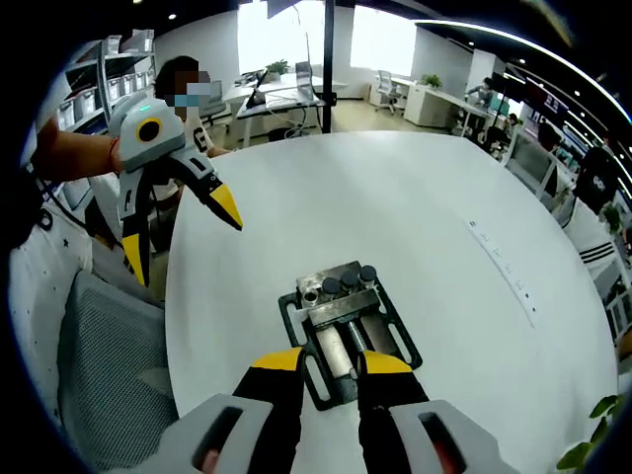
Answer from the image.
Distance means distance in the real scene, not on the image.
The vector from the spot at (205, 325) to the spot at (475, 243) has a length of 49cm.
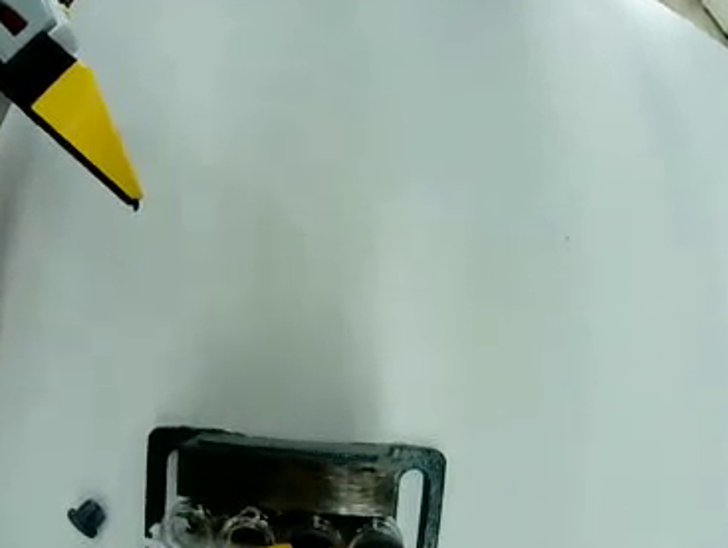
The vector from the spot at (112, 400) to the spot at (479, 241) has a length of 20cm.
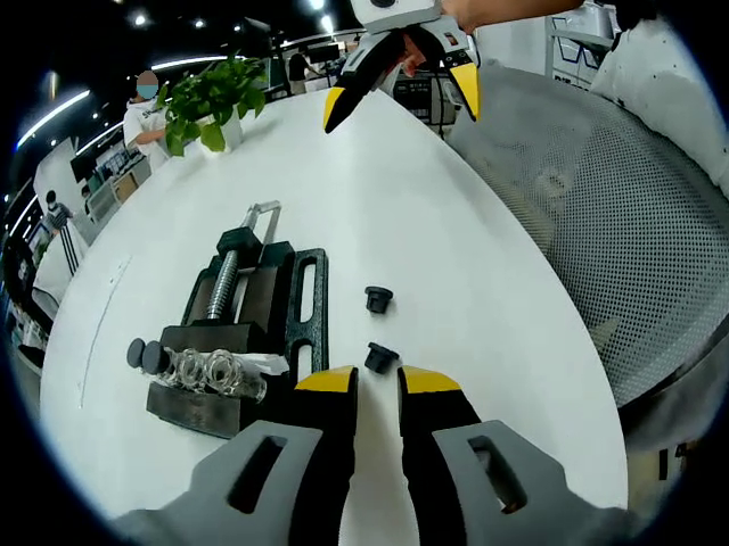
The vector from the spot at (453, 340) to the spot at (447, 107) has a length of 312cm.
